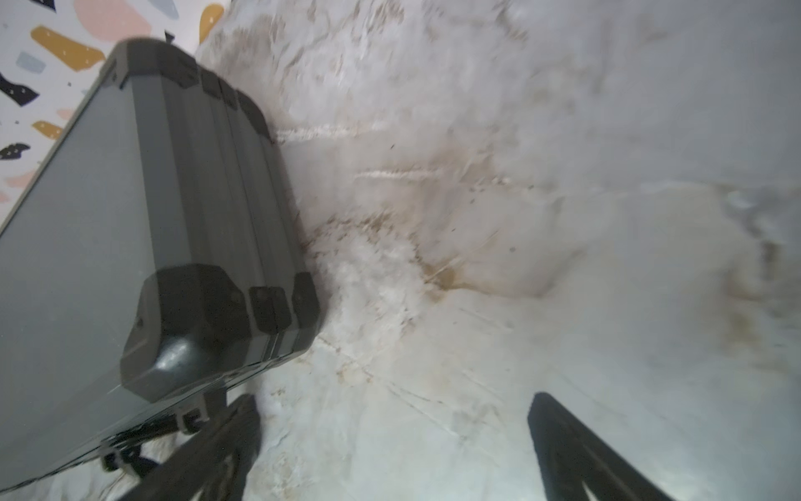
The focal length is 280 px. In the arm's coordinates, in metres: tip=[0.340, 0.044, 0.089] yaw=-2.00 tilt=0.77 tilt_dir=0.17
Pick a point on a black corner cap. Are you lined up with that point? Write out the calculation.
Black corner cap: pixel (187, 343)
Going straight down, the gripper lands at: (461, 361)
Offset right in the picture ≈ -0.096 m
Offset up in the picture ≈ 0.014 m
Picture right, in the arm's axes = (cos(yaw), sin(yaw)) = (cos(-2.00), sin(-2.00)) = (-0.416, -0.909)
Picture up, in the arm's axes = (-sin(yaw), cos(yaw)) = (0.909, -0.416)
Move = offset right · picture right + offset up · picture up = -0.096 · (-0.416, -0.909) + 0.014 · (0.909, -0.416) = (0.053, 0.081) m
New position = tip + move = (0.340, 0.044) + (0.053, 0.081) = (0.393, 0.125) m
Distance to move = √(0.053² + 0.081²) = 0.097 m
Lined up (within 0.02 m)? 0.097 ≥ 0.02, so no
